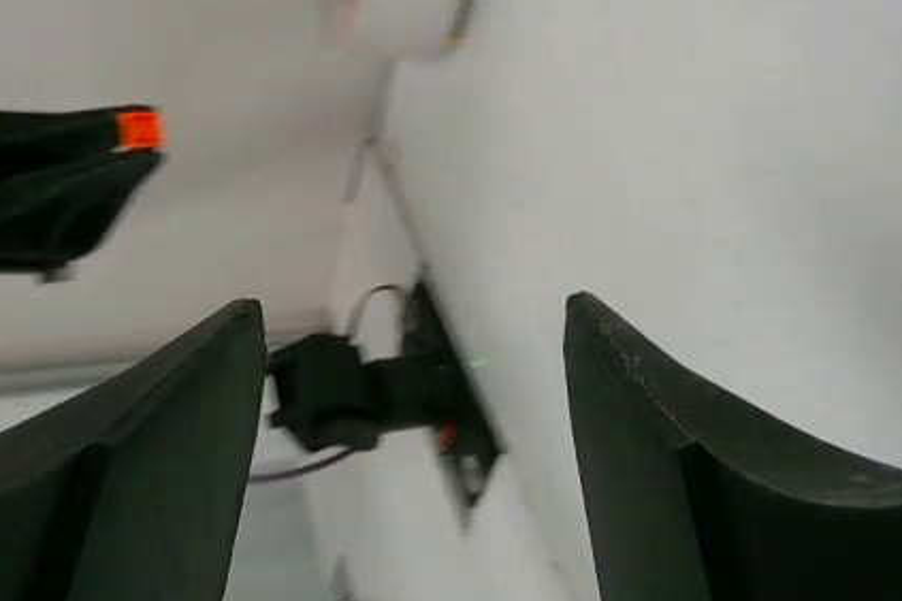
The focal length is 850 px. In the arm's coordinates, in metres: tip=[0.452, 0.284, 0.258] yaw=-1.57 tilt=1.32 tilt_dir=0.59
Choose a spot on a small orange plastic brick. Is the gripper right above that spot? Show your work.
Small orange plastic brick: pixel (143, 124)
Spot straight below the gripper: right of the image
Error right in the image ≈ -0.264 m
Error up in the image ≈ 0.073 m
Image right, in the arm's axes = (cos(yaw), sin(yaw)) = (cos(-1.57), sin(-1.57)) = (0.001, -1.000)
Image up, in the arm's axes = (-sin(yaw), cos(yaw)) = (1.000, 0.001)
Move = error right · image right + error up · image up = -0.264 · (0.001, -1.000) + 0.073 · (1.000, 0.001) = (0.073, 0.264) m
New position = tip + move = (0.452, 0.284) + (0.073, 0.264) = (0.525, 0.548) m
Length of the move = √(0.073² + 0.264²) = 0.274 m
Lined up (within 0.02 m)? 0.274 ≥ 0.02, so no
